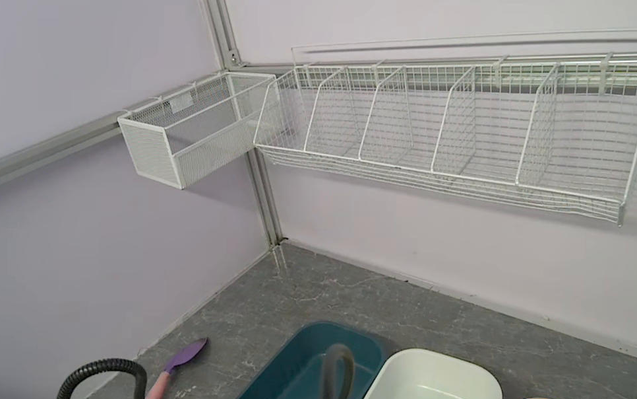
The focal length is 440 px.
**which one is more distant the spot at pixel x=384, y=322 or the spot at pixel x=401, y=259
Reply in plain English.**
The spot at pixel x=401, y=259 is the farther one.

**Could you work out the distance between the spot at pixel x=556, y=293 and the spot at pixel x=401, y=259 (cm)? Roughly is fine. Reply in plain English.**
roughly 30 centimetres

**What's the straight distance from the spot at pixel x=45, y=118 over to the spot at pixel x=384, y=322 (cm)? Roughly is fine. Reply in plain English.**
That's roughly 65 centimetres.

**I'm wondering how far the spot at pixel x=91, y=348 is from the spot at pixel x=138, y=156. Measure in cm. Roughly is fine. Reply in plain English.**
Close to 35 centimetres.

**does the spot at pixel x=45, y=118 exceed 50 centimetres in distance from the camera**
yes

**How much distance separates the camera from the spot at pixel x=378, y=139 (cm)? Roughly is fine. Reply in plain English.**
Close to 82 centimetres.

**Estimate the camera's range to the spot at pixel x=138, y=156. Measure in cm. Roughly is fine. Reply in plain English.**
Around 80 centimetres.

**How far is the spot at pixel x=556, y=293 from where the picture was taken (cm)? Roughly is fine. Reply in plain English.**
Around 72 centimetres.

